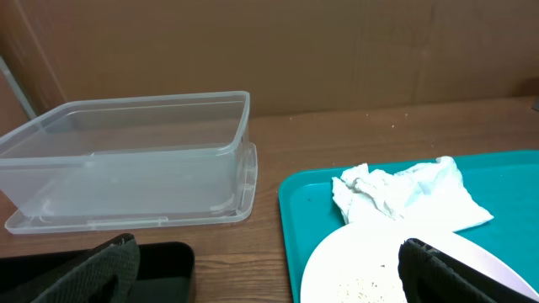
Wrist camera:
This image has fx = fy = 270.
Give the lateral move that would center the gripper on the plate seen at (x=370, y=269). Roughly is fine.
It's 9 centimetres to the right.
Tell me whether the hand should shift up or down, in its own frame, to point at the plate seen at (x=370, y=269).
Shift down.
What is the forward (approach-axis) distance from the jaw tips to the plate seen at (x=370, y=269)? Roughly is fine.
Around 11 centimetres forward.
